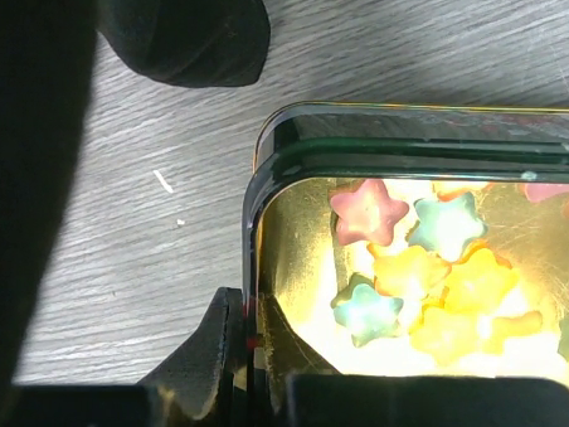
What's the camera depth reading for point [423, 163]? Approx. 10.4 centimeters
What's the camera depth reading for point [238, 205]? Approx. 19.4 centimeters
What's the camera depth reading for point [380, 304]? Approx. 14.8 centimeters
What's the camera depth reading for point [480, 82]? Approx. 16.5 centimeters
